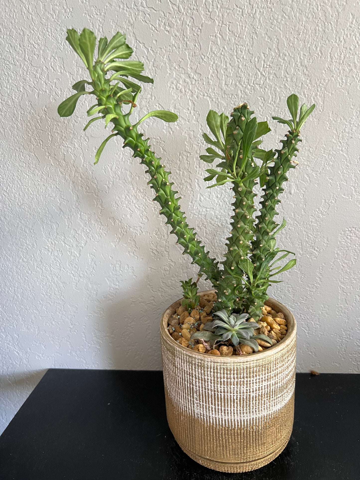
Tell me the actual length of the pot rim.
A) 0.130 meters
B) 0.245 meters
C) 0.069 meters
A) 0.130 meters
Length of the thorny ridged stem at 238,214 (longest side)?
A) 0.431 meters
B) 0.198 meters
B) 0.198 meters
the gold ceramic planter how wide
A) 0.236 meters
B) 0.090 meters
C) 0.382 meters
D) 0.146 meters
D) 0.146 meters
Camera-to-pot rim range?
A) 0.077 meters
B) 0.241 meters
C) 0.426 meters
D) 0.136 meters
C) 0.426 meters
